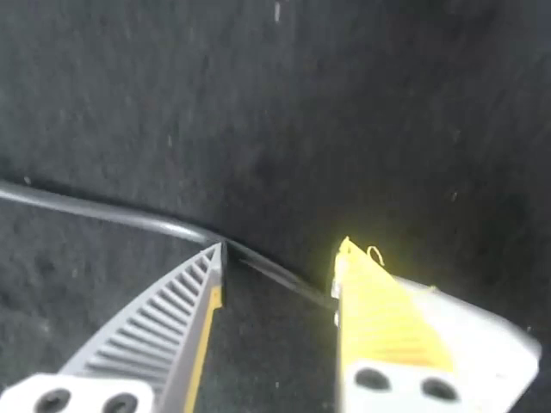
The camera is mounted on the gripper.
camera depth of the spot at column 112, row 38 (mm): 110
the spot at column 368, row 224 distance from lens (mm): 124
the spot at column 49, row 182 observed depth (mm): 116
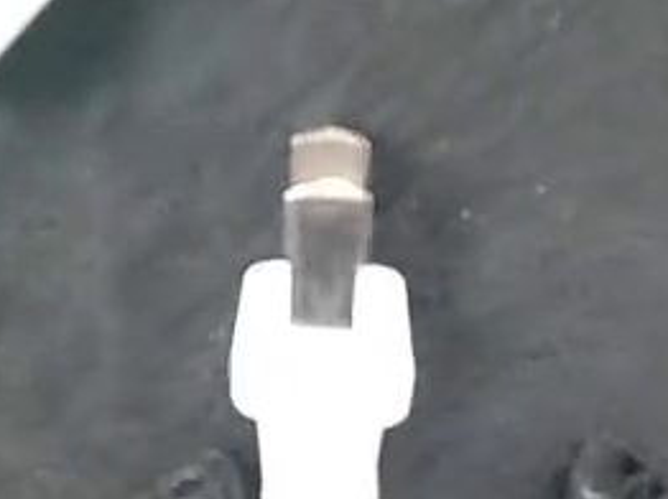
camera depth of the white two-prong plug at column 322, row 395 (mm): 100
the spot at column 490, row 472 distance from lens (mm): 121
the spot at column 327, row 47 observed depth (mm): 108
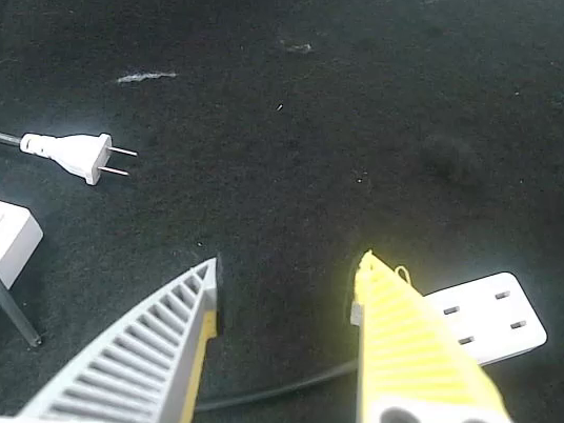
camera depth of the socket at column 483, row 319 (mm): 183
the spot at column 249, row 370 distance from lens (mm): 184
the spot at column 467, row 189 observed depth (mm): 246
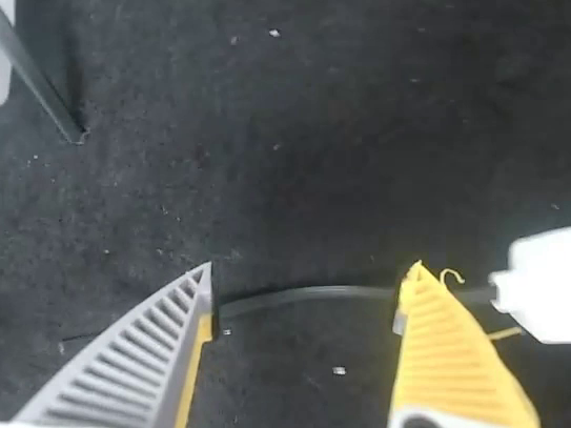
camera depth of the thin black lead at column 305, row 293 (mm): 150
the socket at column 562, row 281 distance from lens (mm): 140
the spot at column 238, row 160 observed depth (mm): 137
